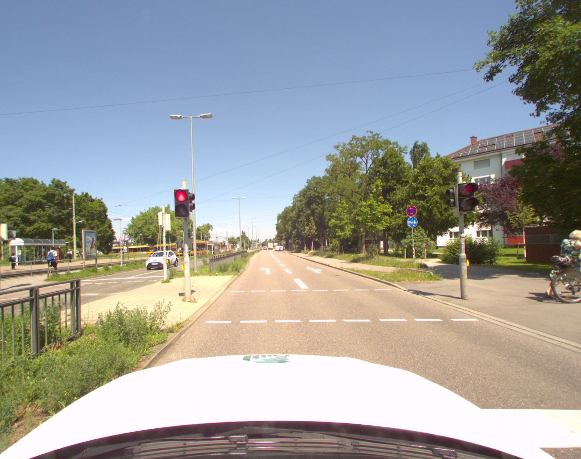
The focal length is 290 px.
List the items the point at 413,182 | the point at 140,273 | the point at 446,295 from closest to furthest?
the point at 446,295
the point at 140,273
the point at 413,182

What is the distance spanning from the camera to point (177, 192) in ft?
24.4

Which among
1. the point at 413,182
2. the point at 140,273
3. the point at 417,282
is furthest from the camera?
the point at 413,182

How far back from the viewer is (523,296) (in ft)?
26.0

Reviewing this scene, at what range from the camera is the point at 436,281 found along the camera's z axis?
36.3 ft

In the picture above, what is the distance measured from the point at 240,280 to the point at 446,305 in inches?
323

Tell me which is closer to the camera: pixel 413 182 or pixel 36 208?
pixel 413 182

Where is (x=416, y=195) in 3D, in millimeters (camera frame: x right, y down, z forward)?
(13895, -3683, 34373)

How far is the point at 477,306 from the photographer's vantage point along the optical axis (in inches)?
281

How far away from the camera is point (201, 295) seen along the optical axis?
28.4 feet

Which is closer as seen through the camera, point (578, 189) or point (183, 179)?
point (183, 179)

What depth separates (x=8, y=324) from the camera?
340cm

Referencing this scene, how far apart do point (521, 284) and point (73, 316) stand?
11907 millimetres

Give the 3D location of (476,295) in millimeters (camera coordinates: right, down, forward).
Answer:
(5004, 1802, 8309)

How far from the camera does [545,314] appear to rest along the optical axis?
247 inches

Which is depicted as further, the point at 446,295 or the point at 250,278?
the point at 250,278

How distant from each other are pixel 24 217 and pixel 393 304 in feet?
217

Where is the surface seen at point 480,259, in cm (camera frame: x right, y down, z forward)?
(1112, 181, 1825)

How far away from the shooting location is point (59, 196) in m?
51.9

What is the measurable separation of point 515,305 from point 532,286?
3.00m

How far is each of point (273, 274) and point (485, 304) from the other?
9.71 m

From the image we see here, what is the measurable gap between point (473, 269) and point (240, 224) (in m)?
31.3

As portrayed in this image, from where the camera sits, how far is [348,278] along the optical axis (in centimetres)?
1335
